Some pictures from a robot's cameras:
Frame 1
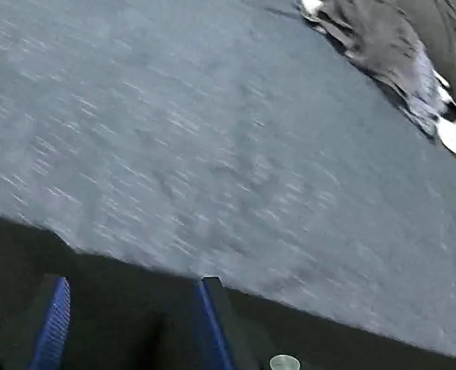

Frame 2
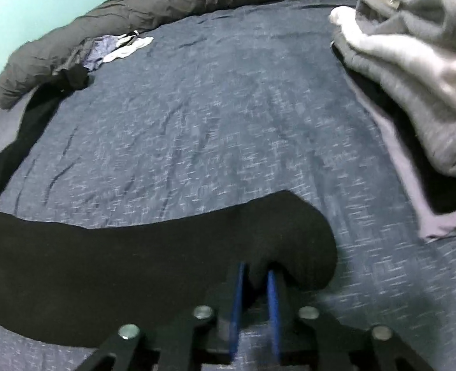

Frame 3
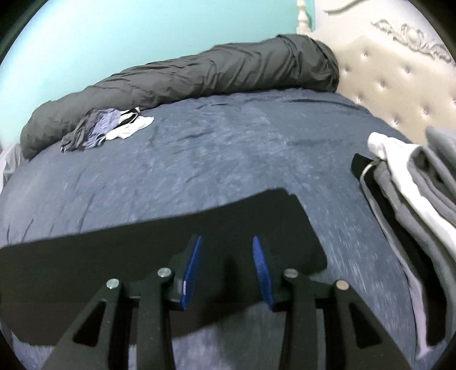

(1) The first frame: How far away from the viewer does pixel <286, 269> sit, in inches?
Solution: 11
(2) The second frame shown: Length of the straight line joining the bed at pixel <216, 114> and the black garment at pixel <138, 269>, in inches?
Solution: 9
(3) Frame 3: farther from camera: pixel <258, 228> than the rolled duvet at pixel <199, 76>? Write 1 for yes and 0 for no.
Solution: 0
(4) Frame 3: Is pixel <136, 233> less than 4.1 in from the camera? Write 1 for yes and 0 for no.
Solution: 0
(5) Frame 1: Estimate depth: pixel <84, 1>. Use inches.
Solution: 14
